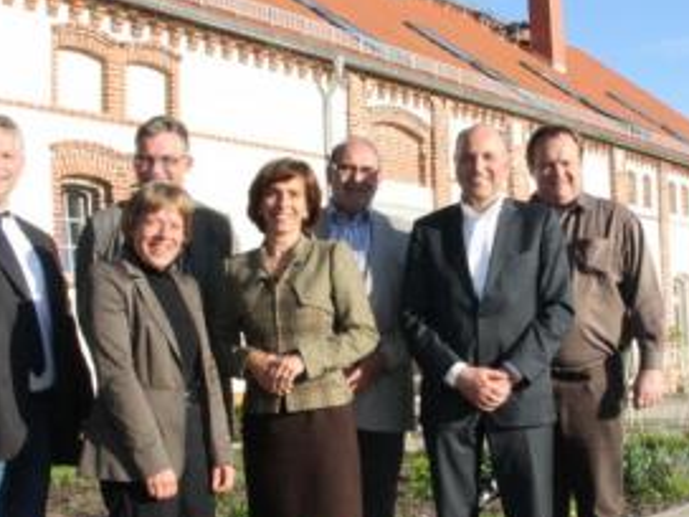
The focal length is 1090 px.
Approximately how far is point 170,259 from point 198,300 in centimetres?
18

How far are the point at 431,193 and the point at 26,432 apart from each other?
52.3 ft

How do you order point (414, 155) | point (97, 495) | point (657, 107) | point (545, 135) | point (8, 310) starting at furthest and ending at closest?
point (657, 107)
point (414, 155)
point (97, 495)
point (545, 135)
point (8, 310)

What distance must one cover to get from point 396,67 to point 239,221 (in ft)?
14.4

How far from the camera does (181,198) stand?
3792 mm

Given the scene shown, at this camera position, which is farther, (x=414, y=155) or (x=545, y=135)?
(x=414, y=155)

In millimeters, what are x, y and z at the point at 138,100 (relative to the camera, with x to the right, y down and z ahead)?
(-2622, -2007, 14244)

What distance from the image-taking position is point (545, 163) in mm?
4490

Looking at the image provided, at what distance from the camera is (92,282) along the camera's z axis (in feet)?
11.7

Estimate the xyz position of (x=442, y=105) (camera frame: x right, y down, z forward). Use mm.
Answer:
(1738, -2709, 19537)

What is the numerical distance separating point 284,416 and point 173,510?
1.63ft

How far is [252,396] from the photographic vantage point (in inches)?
152

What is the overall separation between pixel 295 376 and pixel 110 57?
35.6 ft

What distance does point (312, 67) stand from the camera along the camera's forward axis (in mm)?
16788

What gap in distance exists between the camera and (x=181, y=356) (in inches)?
145

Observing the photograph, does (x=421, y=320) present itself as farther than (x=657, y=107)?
No

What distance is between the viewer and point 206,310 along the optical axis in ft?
13.4

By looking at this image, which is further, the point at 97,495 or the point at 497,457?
the point at 97,495

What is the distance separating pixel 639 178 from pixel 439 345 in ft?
76.2

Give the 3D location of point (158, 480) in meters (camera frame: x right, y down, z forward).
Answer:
(-0.59, 0.71, 3.48)

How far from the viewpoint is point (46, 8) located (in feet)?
43.7

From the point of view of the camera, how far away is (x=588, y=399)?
4302mm

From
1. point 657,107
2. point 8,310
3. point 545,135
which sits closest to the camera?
point 8,310
